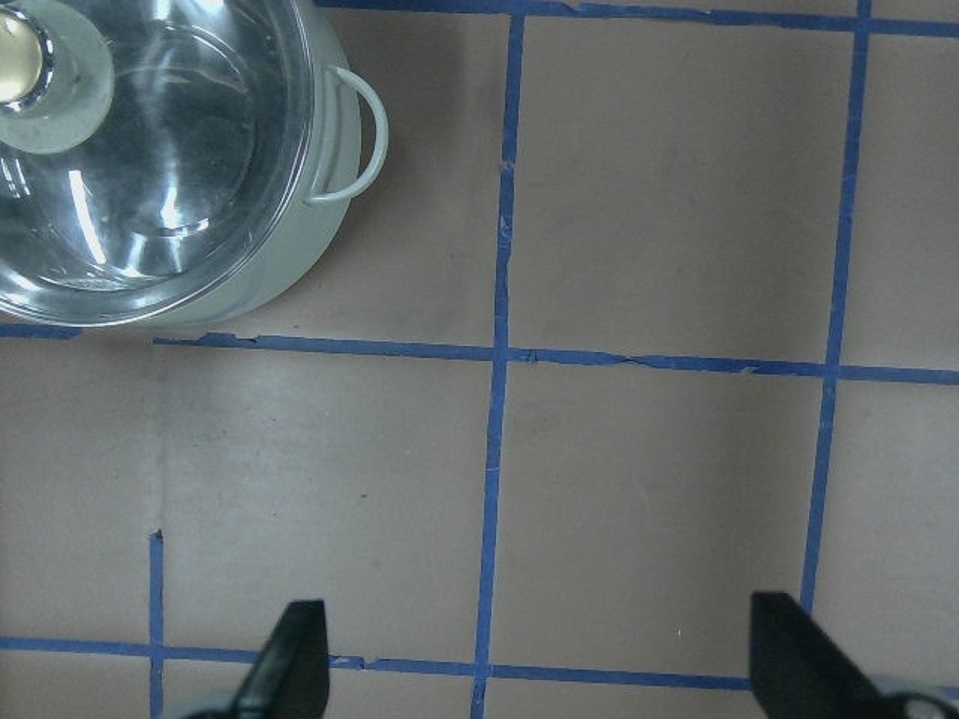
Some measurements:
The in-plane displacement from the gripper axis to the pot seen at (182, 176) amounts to 7 inches left and 5 inches up.
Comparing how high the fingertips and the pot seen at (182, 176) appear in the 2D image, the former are lower.
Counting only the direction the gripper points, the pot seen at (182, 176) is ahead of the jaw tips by 10 inches.
